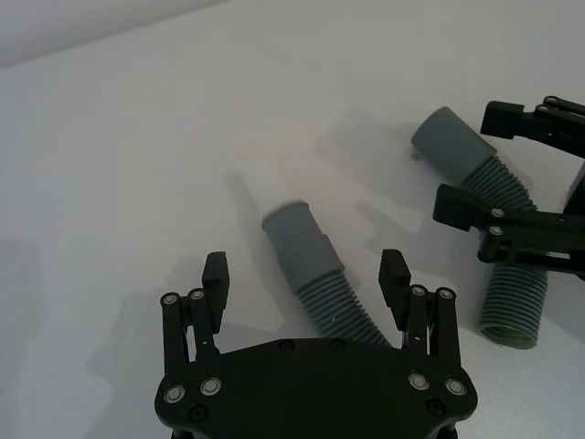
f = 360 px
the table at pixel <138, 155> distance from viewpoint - 0.218 meters
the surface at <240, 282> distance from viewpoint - 0.195 meters
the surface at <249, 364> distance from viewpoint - 0.107 meters
